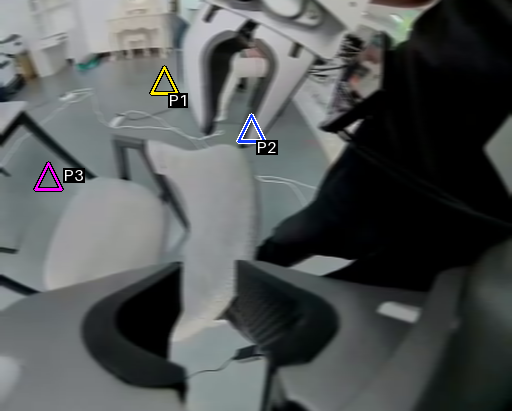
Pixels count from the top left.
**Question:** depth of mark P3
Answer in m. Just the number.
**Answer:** 0.683

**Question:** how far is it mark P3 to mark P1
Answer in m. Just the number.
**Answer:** 1.731

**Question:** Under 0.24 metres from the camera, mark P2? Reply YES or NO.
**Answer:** YES.

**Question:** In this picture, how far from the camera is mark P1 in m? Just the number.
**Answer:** 1.566

